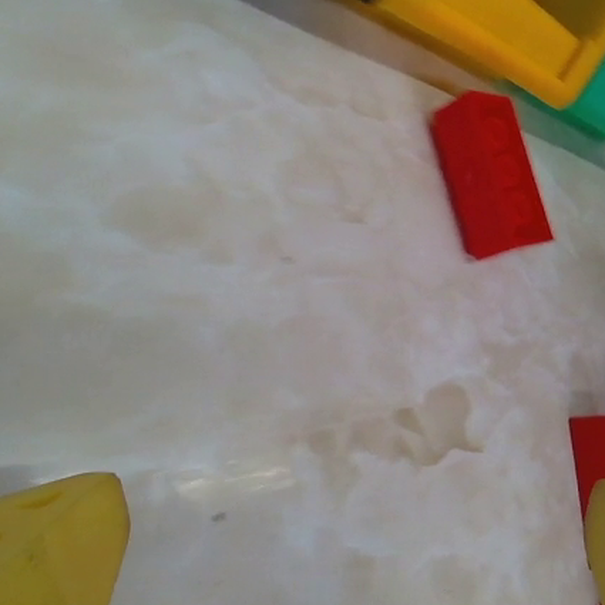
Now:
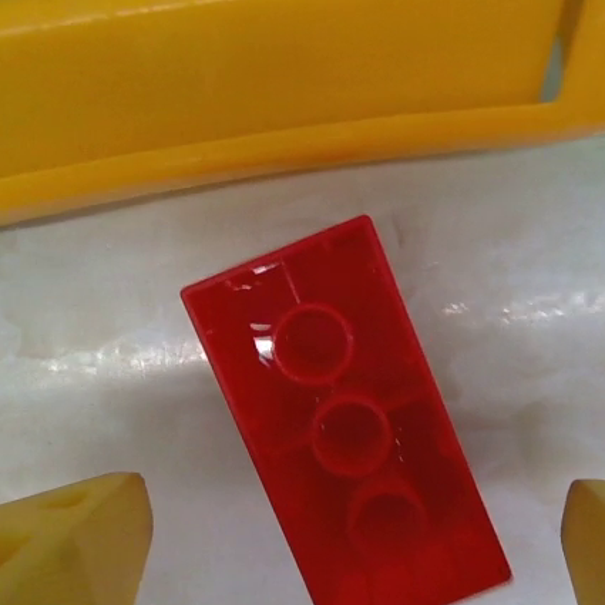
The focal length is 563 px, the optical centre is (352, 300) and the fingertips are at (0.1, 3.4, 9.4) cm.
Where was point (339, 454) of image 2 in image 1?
[507, 176]
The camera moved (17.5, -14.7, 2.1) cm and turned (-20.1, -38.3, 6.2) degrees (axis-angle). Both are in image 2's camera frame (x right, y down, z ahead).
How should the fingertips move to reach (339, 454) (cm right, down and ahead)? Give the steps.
Same point in image 1: (507, 176)
Lens distortion: small
Without the rotation = (507, 176) rotated by (20.1, 38.3, -6.2) degrees = (1213, -331)
Shift in x = 1213 − 339 = 874 px
Pixels from centre = 1213 − 352 = 861 px
Depth = (focal length × move right − pixels from centre × move ahead) ÷ shift = (563 × 17.5 − 861 × 2.1) ÷ 874 = (9852.5 − 1808.1) ÷ 874 = 8044.4 ÷ 874 = 9.2 cm
Right of the camera = (x − centre x) × depth ÷ focal length = (339 − 352) × 9.2 ÷ 563 = -0.2 cm
Down from the camera = (y − centre y) × depth ÷ focal length = (454 − 300) × 9.2 ÷ 563 = 2.5 cm
From the fingertips = (right, down, depth) − fingertips = (-0.2, 2.5, 9.2) − (0.1, 3.4, 9.4) = (-0.3, -0.9, -0.2) cm
Between the fingers? yes
